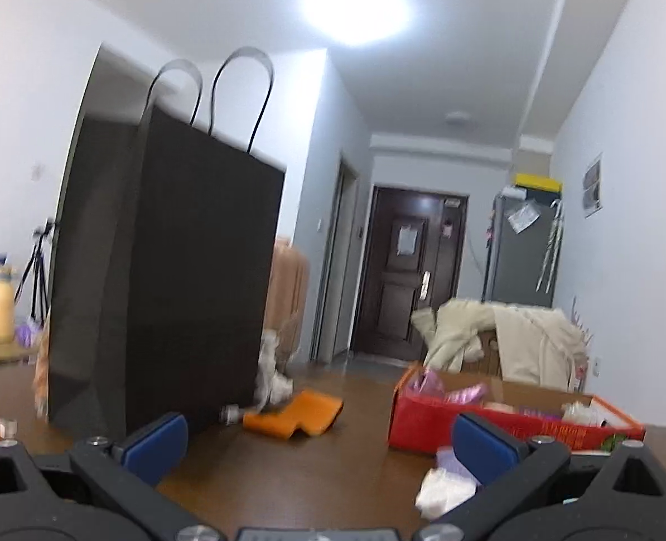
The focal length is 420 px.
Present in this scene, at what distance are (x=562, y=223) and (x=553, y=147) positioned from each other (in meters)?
1.054

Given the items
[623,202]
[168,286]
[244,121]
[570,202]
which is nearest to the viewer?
[168,286]

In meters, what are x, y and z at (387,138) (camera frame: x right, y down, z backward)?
(0.664, -1.603, -4.863)

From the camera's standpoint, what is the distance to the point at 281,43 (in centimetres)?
303.9

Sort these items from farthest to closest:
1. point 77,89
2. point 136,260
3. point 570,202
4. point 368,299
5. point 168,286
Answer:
point 368,299 → point 570,202 → point 77,89 → point 168,286 → point 136,260

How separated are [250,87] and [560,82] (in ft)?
8.002

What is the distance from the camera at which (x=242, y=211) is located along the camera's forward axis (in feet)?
1.572

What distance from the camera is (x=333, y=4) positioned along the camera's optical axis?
240.9 centimetres

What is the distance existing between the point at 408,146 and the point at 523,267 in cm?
237.1

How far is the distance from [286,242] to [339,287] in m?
3.646

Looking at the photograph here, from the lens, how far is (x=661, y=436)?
0.583m

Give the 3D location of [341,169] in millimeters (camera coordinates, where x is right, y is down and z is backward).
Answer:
(82, -990, -4028)

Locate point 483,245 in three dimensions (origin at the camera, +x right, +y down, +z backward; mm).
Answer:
(1762, -315, -4673)

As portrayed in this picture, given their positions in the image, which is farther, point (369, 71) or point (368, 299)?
point (368, 299)

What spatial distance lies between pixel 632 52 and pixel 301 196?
2437 mm

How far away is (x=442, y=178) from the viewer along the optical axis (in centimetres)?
486.3

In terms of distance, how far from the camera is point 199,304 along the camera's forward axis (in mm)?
417

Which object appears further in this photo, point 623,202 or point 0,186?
point 0,186

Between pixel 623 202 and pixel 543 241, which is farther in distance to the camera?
pixel 543 241

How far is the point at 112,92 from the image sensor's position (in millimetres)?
3545

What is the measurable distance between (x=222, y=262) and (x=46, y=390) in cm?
24.7

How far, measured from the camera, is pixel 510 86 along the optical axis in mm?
3005

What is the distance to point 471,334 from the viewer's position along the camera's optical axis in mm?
1288
